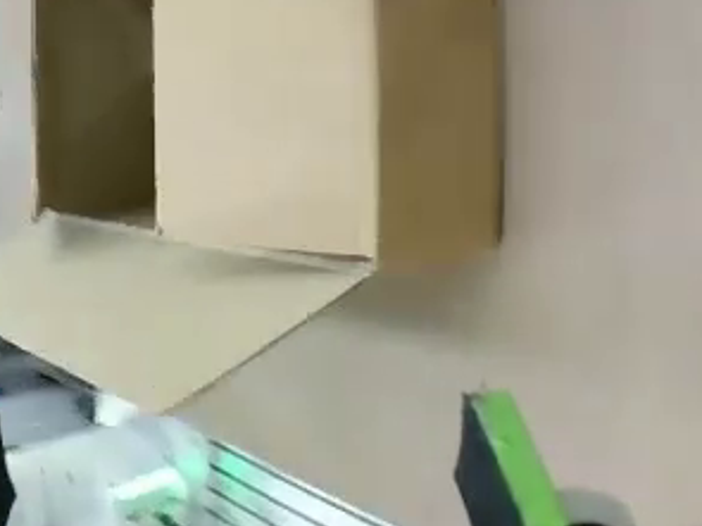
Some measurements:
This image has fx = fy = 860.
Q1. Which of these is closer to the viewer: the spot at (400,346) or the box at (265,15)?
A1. The box at (265,15).

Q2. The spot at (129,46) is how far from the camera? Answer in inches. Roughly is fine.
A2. Approx. 26 in.

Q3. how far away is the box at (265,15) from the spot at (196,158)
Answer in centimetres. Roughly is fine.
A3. Approx. 8 cm.

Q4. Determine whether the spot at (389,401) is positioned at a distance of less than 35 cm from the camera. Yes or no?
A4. No.

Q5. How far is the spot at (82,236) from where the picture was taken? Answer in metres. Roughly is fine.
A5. Approx. 0.59 m.

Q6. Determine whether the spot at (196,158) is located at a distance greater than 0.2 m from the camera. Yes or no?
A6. Yes.

